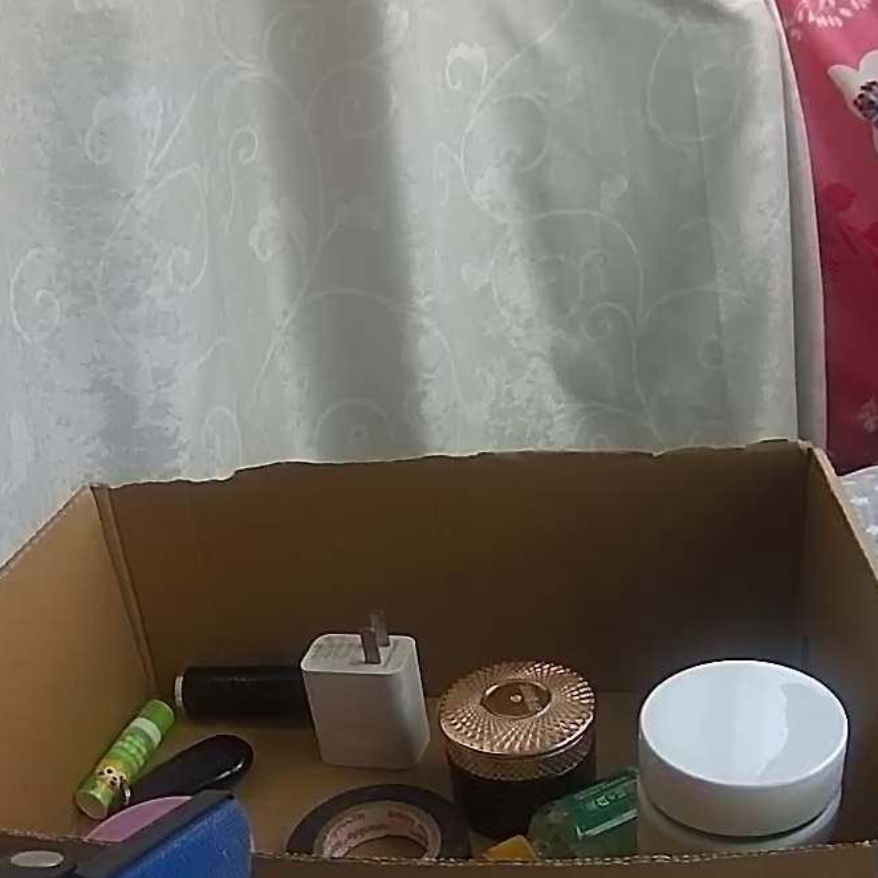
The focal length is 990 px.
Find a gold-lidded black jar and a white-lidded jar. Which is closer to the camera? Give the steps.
Gold-lidded black jar: at (519, 742), depth ≈ 32.9 cm
White-lidded jar: at (744, 755), depth ≈ 22.5 cm
Comparison: 22.5 < 32.9
Closer to the camera: white-lidded jar
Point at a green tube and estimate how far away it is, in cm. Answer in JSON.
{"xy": [124, 757], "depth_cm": 37.0}
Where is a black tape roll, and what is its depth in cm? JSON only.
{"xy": [379, 824], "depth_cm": 34.3}
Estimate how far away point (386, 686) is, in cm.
36.4
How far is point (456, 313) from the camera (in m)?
1.018
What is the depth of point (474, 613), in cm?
40.7
